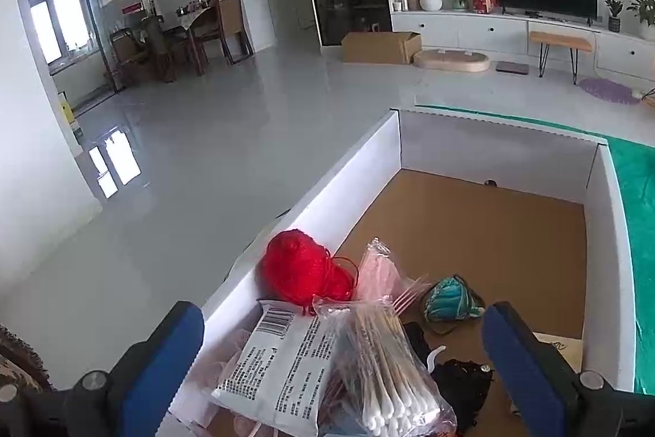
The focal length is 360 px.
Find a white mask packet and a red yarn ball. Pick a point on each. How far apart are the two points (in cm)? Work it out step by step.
White mask packet: at (283, 362), depth ≈ 25.0 cm
Red yarn ball: at (303, 271), depth ≈ 29.0 cm
Offset across the image ≈ 6.7 cm
Depth offset = 29.0 - 25.0 = 4.0 cm
Distance = √(offset across the image² + depth offset²) = √(6.7² + 4.0²) = 7.8 cm
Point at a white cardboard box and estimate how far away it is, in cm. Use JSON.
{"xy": [606, 247], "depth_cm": 27.2}
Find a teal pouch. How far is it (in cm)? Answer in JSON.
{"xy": [450, 305], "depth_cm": 31.6}
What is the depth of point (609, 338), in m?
0.199
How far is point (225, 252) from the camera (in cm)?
132.9
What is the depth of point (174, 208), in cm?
161.2
